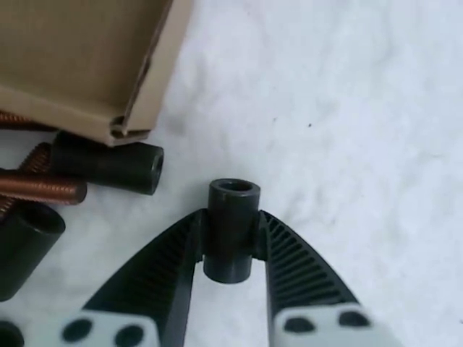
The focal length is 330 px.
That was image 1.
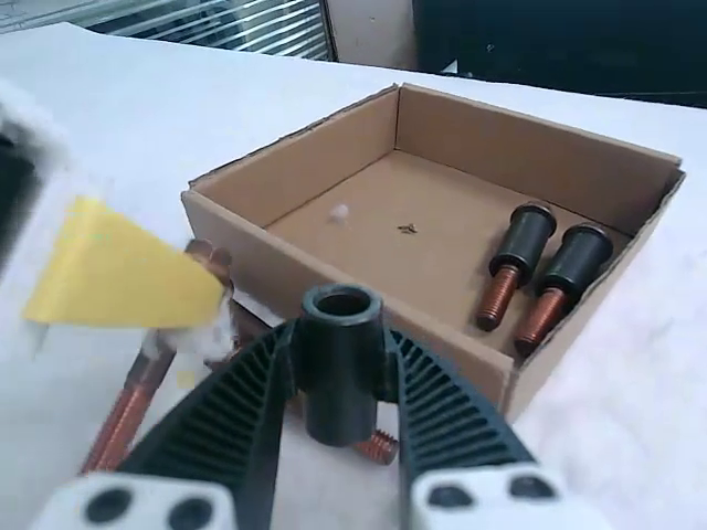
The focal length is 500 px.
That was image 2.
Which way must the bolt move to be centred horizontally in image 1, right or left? Right
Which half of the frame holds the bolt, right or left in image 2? Right
